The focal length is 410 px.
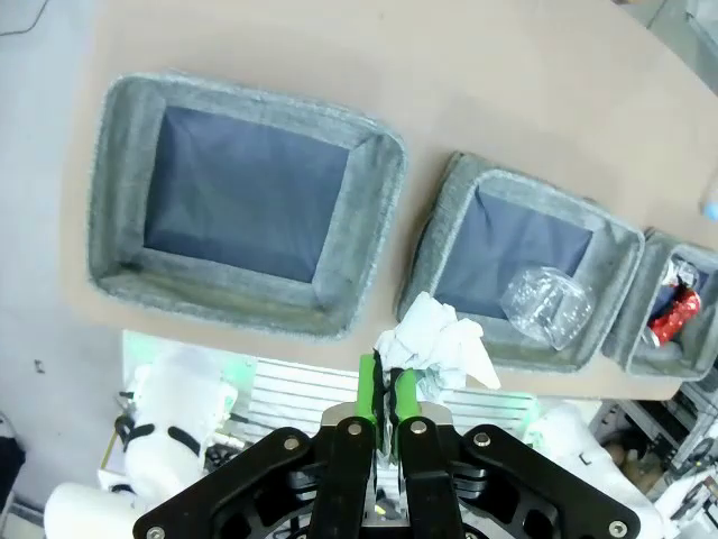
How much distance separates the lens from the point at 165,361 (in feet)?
2.042

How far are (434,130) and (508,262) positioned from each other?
195mm

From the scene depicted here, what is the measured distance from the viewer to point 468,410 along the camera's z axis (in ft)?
2.647

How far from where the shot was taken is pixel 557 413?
83.1 cm

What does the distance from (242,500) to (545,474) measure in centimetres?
7.6

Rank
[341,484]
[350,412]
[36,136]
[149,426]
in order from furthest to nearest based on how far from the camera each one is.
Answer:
[36,136] → [149,426] → [350,412] → [341,484]

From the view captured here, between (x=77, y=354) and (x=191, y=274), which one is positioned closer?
(x=191, y=274)

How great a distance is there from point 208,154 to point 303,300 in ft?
0.647

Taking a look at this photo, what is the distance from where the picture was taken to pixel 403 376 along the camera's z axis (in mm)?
135

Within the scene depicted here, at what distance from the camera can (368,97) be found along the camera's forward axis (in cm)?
40.4

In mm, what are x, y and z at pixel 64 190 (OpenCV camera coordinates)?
(-352, -102, 382)

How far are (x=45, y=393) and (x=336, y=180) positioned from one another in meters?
1.976

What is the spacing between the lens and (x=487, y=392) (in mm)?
793

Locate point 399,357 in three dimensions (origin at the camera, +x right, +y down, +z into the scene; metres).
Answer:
(0.013, 0.029, 0.141)

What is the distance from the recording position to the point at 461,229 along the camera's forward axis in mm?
473

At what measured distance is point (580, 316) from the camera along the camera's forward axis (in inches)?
20.69

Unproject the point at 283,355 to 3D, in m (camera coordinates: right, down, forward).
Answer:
(-0.103, 0.102, 0.514)

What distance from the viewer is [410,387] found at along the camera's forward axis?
0.130 meters

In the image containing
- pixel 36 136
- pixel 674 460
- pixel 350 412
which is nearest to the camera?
pixel 350 412

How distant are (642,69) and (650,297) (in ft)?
1.089

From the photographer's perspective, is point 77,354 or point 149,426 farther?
point 77,354

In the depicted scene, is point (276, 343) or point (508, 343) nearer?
point (276, 343)

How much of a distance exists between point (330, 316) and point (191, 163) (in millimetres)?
227
